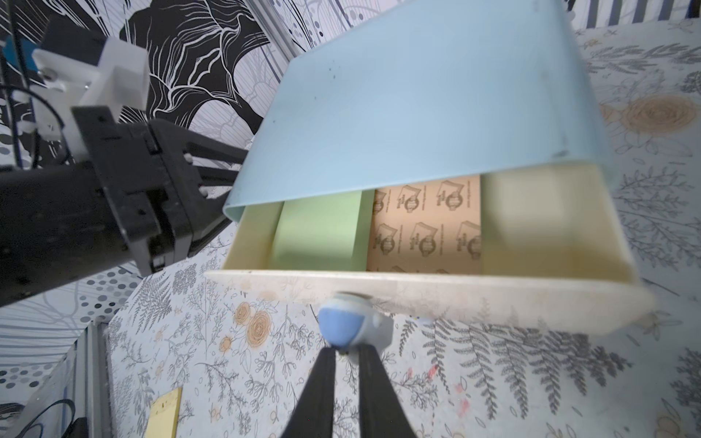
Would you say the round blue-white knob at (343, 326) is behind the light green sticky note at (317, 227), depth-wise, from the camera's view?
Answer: no
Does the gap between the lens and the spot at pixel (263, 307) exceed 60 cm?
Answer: no
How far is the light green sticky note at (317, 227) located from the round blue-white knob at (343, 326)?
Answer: about 6.3 cm
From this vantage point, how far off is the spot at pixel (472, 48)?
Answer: about 10.8 cm
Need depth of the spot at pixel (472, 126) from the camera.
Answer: about 8.9 cm
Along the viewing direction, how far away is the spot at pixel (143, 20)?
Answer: about 44.4 cm
